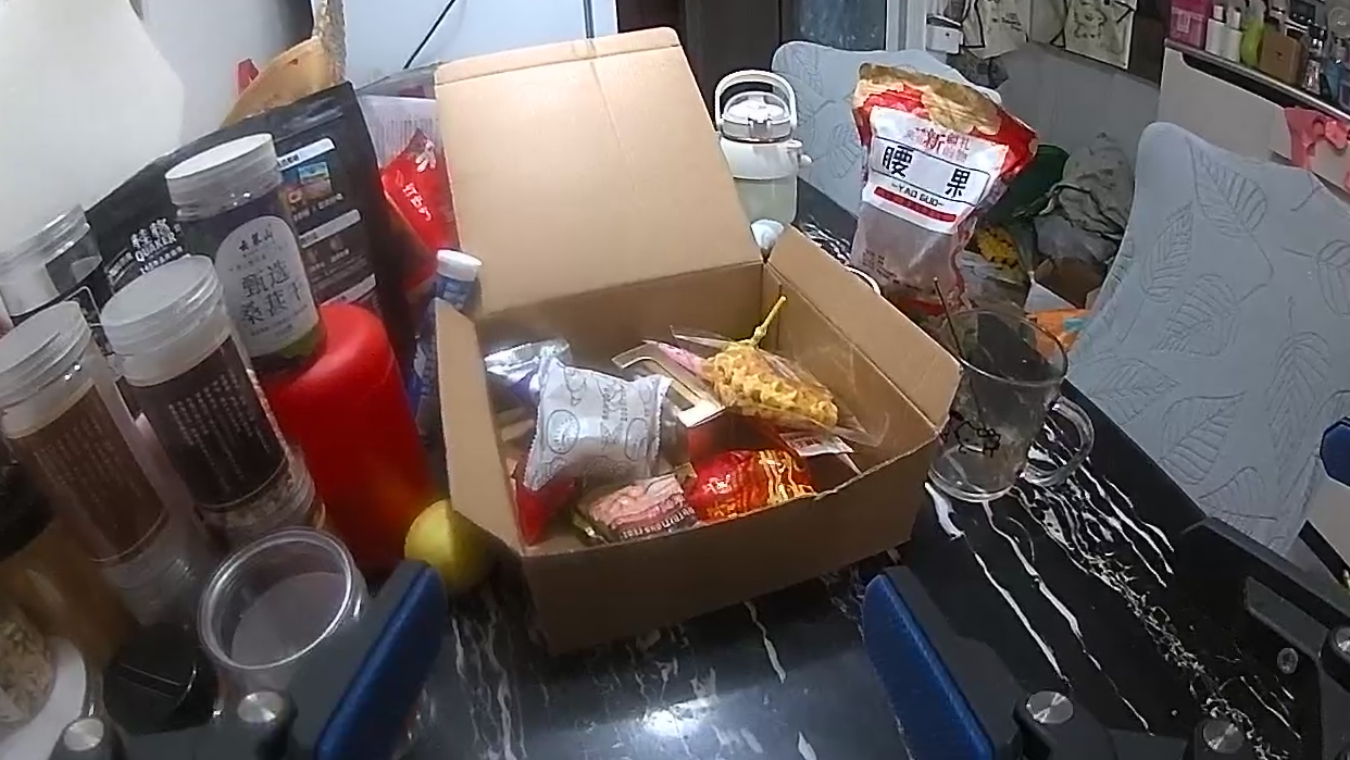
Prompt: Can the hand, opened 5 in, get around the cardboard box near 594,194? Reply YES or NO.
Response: NO

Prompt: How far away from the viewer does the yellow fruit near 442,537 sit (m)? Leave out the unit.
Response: 0.360

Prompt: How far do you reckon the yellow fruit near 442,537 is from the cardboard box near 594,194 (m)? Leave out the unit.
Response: 0.293

